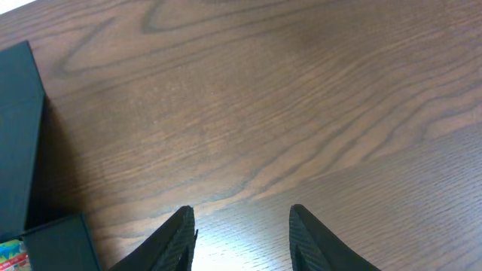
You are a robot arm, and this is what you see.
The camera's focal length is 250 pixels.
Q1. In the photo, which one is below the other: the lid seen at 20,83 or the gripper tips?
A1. the gripper tips

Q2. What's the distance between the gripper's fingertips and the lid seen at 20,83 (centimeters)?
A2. 38.6 cm

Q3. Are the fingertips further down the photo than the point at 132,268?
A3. no

